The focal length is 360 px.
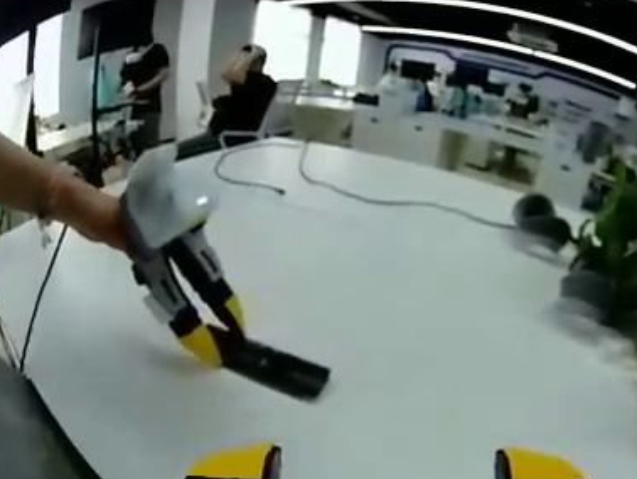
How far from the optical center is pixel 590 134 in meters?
2.39

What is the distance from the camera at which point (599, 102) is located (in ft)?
13.16

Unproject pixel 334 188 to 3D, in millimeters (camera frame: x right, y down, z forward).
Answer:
(37, -124, 854)

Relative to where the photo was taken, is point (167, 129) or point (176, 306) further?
point (167, 129)

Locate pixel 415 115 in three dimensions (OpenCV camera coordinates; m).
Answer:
(0.814, -1.111, 2.932)

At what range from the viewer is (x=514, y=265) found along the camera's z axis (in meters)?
0.55

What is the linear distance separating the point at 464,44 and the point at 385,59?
1.34m

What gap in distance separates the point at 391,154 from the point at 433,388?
8.713 ft

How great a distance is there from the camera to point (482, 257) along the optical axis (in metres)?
0.57

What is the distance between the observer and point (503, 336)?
0.38 metres

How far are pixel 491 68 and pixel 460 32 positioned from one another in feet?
2.53

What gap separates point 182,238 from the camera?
0.34 metres

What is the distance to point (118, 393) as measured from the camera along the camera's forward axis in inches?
11.38

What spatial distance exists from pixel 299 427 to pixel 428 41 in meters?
6.09

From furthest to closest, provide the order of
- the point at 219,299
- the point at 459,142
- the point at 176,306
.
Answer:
1. the point at 459,142
2. the point at 219,299
3. the point at 176,306

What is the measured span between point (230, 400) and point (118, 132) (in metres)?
2.21

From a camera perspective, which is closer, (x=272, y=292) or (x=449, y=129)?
(x=272, y=292)

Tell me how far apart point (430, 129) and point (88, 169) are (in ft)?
7.91

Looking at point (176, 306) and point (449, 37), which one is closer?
point (176, 306)

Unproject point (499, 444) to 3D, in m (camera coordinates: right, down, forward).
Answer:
(0.155, 0.181, 0.247)

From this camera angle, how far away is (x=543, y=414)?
27.1 centimetres

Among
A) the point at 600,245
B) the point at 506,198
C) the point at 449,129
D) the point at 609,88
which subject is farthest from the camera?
the point at 609,88

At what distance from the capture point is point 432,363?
1.134 feet
